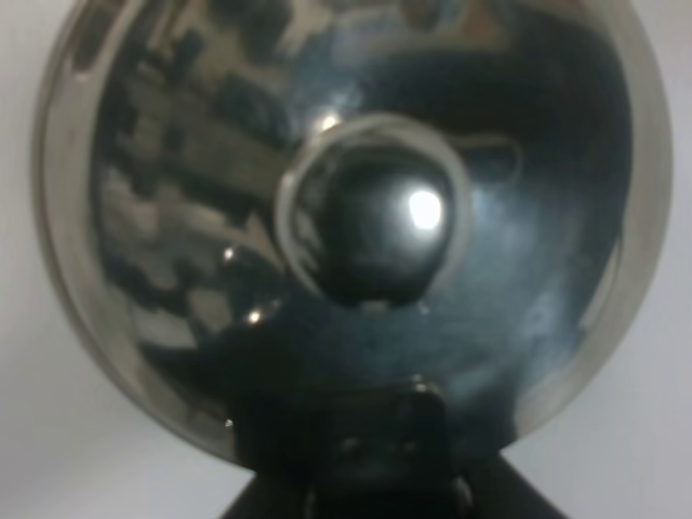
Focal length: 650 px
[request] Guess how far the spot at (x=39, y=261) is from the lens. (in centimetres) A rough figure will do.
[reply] roughly 17 cm
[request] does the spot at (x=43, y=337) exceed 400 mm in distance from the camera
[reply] nope
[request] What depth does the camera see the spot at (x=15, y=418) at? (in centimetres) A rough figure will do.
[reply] roughly 19 cm
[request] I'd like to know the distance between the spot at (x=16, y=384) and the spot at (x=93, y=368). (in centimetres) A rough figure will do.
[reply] roughly 2 cm
